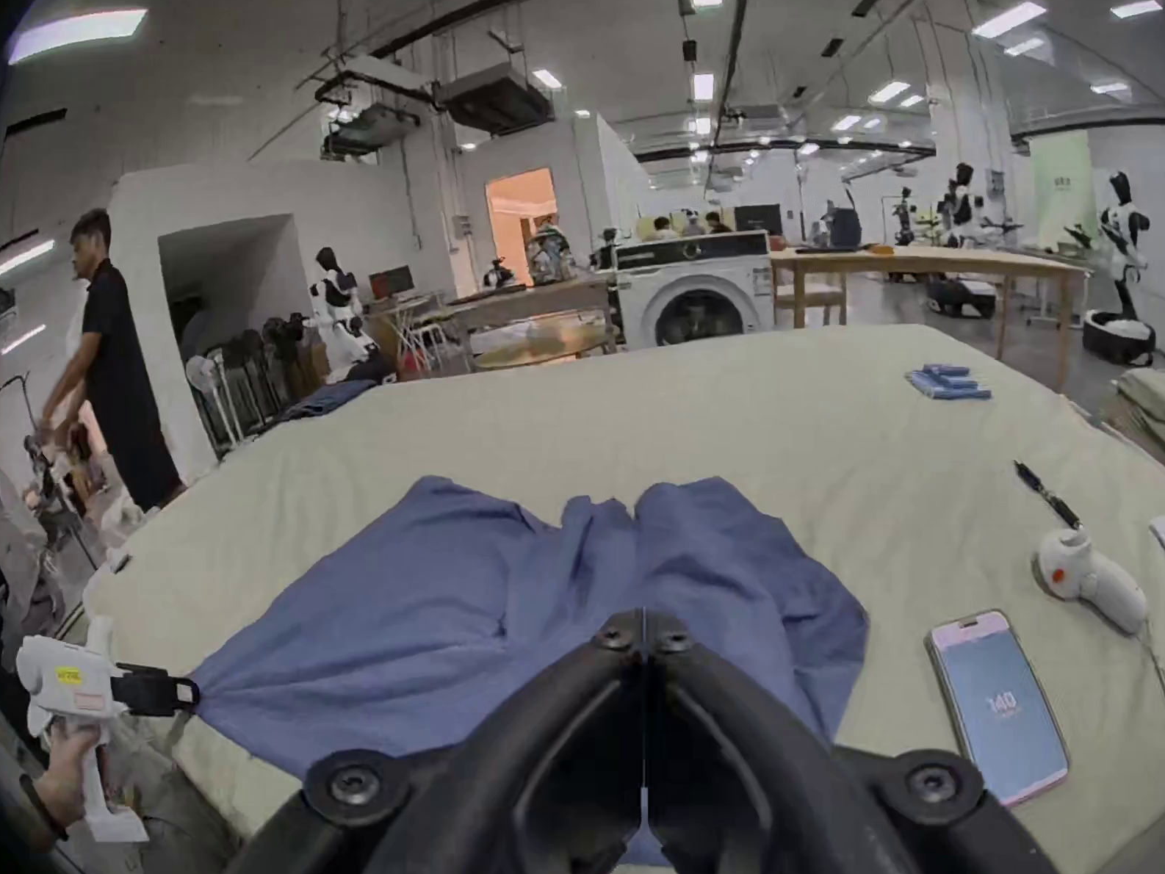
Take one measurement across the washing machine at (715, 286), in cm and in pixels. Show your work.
True span: about 59.6 cm
Edge pixels: (618, 298), (772, 280)
Apparent span = sqrt((772 - 618)^2 + (298 - 280)^2) = 155 px
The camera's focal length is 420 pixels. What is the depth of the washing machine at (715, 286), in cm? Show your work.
Depth = focal length * true span / apparent span = 420 * 59.6 / 155 = 161.5 cm
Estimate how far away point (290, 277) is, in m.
3.775
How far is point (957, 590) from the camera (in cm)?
27.1
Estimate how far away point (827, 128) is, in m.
6.663
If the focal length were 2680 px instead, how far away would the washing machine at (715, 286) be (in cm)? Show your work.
Depth = focal length * true span / apparent span = 2680 * 59.6 / 155 = 1030.5 cm
